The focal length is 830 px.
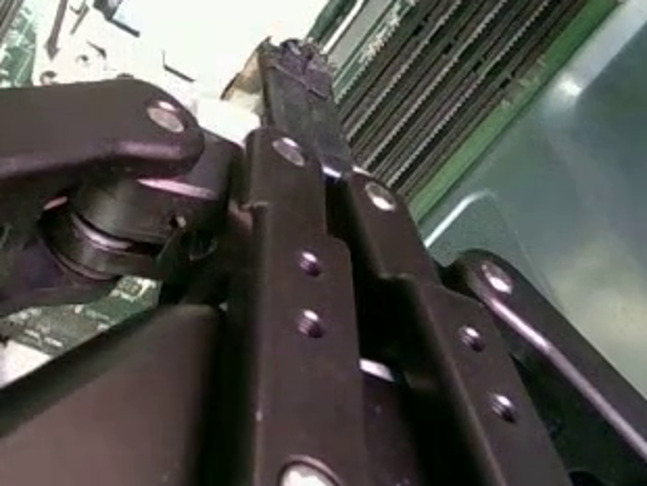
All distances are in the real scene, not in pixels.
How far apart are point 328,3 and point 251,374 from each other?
0.152 meters

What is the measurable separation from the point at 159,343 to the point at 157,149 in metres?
0.033

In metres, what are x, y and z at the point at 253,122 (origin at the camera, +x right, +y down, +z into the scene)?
(-0.012, -0.021, 0.141)

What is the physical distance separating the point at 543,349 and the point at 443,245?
138 mm

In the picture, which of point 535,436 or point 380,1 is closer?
point 535,436

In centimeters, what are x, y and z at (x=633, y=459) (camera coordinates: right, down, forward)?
(3.6, 2.5, 10.6)

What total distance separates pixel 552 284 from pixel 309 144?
10.0cm

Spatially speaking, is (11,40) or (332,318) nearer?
(332,318)

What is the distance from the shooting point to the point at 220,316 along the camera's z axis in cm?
9.0

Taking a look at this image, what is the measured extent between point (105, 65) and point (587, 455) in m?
0.152

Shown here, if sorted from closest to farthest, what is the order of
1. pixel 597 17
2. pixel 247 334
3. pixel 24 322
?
1. pixel 247 334
2. pixel 597 17
3. pixel 24 322

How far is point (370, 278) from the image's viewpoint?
111 millimetres

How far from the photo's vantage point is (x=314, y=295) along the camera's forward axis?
9.1 cm

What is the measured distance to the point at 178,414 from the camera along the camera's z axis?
0.076 m

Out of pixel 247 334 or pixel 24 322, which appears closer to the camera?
pixel 247 334

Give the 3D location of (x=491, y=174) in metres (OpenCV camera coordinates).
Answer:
(0.048, -0.020, 0.245)

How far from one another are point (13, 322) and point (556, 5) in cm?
19.1

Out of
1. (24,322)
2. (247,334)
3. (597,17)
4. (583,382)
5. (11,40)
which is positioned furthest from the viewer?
(24,322)

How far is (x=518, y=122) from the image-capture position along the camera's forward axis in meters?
0.242

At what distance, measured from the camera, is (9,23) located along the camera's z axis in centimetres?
20.1

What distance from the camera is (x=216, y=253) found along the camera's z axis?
10.8 centimetres

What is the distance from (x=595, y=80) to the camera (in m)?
0.229

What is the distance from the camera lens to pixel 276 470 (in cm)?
6.6
